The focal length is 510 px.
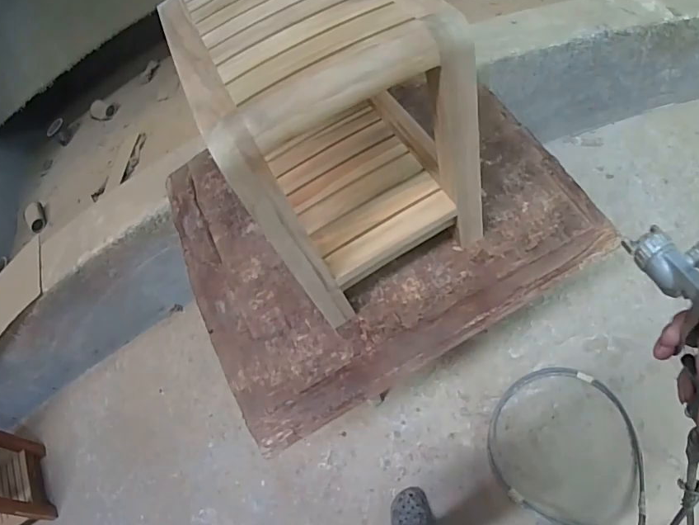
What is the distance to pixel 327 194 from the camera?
834mm

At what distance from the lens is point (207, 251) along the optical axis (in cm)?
103.2

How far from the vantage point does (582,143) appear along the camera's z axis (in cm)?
169.3

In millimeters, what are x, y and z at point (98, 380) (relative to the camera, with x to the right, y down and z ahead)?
(-1004, 389, 1769)

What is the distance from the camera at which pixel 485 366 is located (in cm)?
139.1

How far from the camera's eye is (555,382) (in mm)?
1307

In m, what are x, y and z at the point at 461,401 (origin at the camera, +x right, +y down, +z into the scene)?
(0.312, 0.391, 1.370)

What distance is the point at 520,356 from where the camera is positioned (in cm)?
137.9

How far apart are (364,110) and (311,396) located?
517 millimetres

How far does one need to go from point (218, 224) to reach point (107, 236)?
0.552 meters

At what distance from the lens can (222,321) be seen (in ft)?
3.052

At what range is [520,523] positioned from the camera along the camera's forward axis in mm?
1127

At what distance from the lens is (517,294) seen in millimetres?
802

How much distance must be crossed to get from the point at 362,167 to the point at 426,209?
0.140 metres

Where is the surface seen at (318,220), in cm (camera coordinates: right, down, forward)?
(-5.1, -6.8, 81.8)
